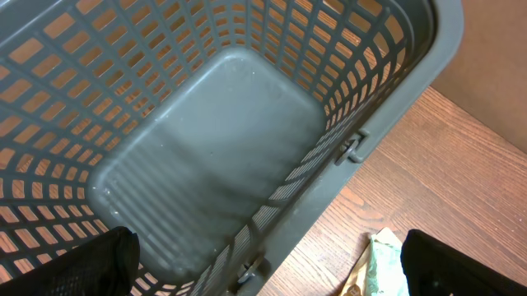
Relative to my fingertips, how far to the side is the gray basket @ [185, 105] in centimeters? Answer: Looks like 13.3 cm to the left.
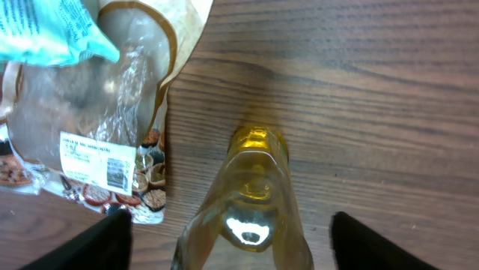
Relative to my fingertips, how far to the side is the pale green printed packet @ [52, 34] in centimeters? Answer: Looks like 10.6 cm to the left.
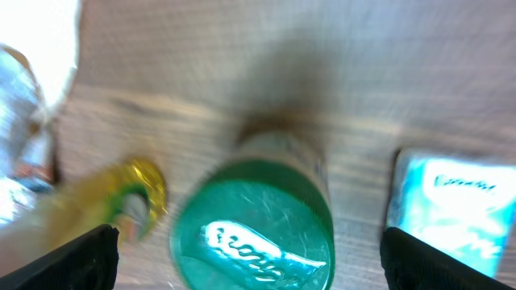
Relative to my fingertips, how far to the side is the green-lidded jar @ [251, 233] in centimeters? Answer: Looks like 0.1 cm to the left.
